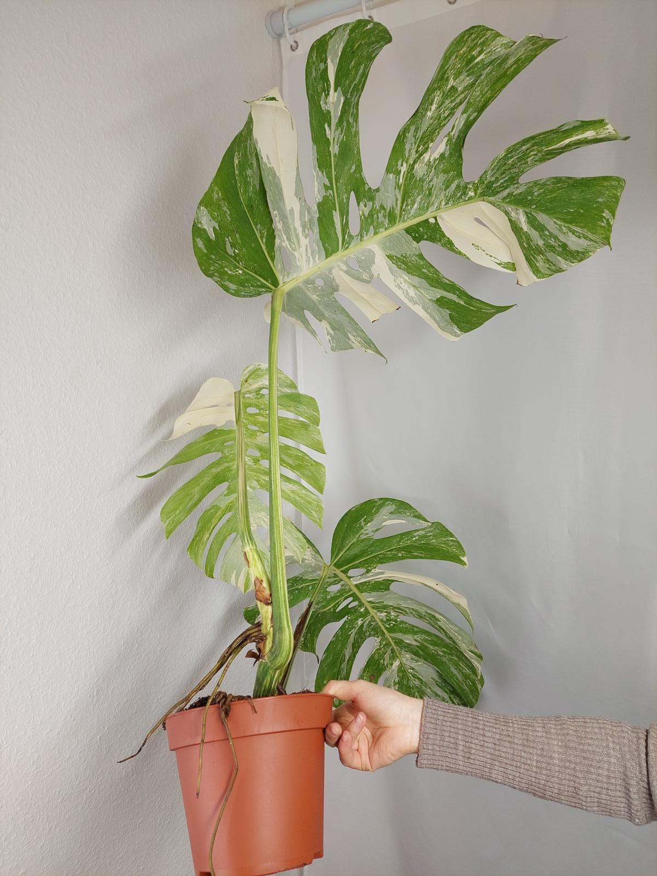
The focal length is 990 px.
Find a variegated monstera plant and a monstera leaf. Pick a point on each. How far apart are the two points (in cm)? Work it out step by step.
Variegated monstera plant: at (311, 283), depth ≈ 109.1 cm
Monstera leaf: at (407, 195), depth ≈ 105.6 cm
Gap in the image plane ≈ 13.5 cm
Depth gap = 109.1 − 105.6 = 3.5 cm
Total distance = √(gap in the image plane² + depth gap²) = √(13.5² + 3.5²) = 13.9 cm
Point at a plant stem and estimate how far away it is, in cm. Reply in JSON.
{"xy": [278, 547], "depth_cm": 99.7}
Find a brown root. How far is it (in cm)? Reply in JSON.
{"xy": [206, 679], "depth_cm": 99.2}
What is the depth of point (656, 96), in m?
1.170
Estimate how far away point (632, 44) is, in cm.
118.6
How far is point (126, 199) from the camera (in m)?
1.148
